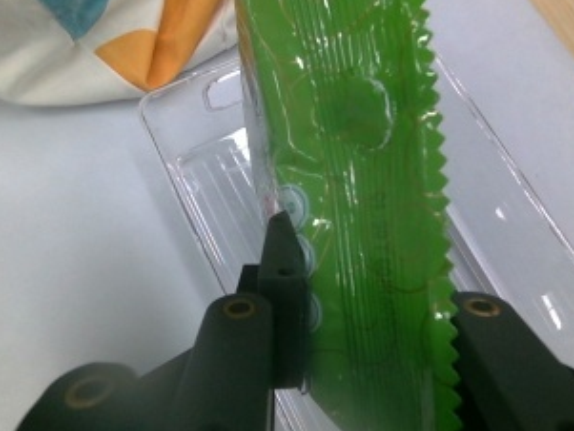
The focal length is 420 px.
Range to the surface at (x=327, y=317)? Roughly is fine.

approx. 79 mm

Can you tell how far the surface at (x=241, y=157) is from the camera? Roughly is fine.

approx. 281 mm

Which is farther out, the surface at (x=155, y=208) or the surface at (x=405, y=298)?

the surface at (x=155, y=208)

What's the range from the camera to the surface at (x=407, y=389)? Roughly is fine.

approx. 70 mm

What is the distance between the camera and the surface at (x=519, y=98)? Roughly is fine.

approx. 302 mm

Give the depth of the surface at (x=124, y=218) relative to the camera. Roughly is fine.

approx. 268 mm

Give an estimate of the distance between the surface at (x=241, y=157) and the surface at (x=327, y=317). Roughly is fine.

approx. 214 mm

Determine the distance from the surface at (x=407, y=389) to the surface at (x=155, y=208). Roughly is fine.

approx. 229 mm

